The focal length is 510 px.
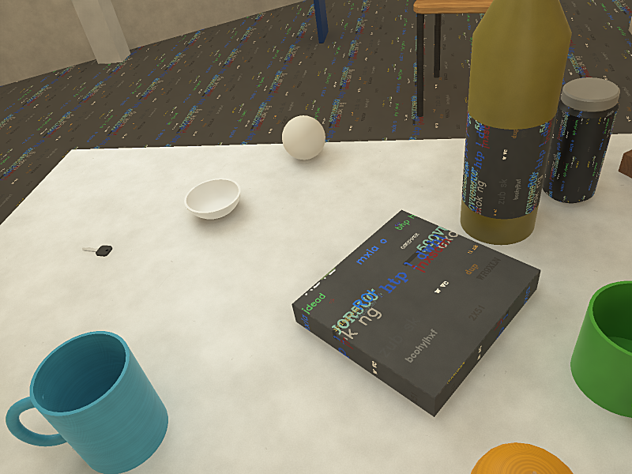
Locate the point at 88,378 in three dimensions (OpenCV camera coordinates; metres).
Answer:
(-0.212, 0.132, 0.477)

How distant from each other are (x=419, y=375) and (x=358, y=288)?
0.395 ft

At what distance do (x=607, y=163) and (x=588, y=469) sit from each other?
0.44 metres

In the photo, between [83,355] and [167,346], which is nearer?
[83,355]

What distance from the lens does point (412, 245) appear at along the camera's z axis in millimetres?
581

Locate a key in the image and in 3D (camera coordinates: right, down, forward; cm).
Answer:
(99, 250), at (-29.3, 1.9, 69.4)

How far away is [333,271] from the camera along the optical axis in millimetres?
567

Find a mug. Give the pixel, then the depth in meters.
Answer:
[106,422], 0.410 meters

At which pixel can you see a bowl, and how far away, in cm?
[212,198], 74.7 cm

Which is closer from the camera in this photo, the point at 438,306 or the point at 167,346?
the point at 438,306

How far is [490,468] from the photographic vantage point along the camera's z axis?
0.35 meters

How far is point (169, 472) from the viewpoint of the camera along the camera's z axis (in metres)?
0.45

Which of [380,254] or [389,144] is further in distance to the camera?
[389,144]

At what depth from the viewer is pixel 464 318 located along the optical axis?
495 mm

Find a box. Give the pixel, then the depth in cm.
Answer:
(417, 306), 51.4 cm

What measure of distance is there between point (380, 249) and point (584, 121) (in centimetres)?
26.5

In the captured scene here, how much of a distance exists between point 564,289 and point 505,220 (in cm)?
9.6

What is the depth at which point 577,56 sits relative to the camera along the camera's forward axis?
243.8cm

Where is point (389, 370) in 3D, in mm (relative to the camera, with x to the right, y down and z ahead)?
(67, 122, 467)

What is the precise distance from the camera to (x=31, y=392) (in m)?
0.41

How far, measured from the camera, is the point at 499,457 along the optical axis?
35.8 cm
